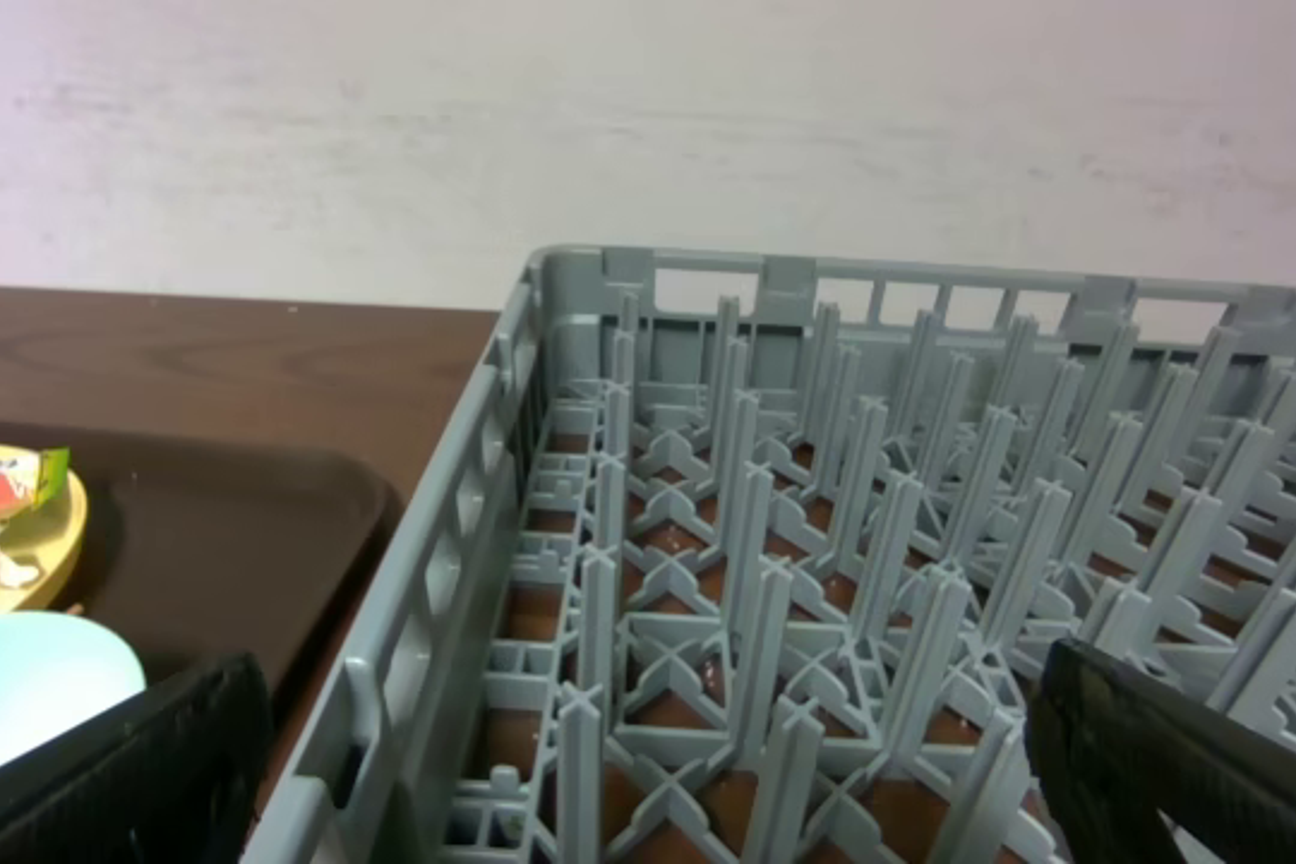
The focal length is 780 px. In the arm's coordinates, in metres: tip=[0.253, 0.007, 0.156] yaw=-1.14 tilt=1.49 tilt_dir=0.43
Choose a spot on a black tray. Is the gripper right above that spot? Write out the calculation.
Black tray: at (241, 529)
Going straight down, the gripper lands: below the image
Offset right in the image ≈ -0.188 m
Offset up in the image ≈ 0.233 m
Image right, in the arm's axes = (cos(yaw), sin(yaw)) = (cos(-1.14), sin(-1.14)) = (0.418, -0.909)
Image up, in the arm's axes = (-sin(yaw), cos(yaw)) = (0.909, 0.418)
Move = offset right · image right + offset up · image up = -0.188 · (0.418, -0.909) + 0.233 · (0.909, 0.418) = (0.133, 0.268) m
Target = tip + move = (0.253, 0.007) + (0.133, 0.268) = (0.386, 0.275) m
Distance to move = √(0.133² + 0.268²) = 0.299 m
Lined up (within 0.02 m)? 0.299 ≥ 0.02, so no
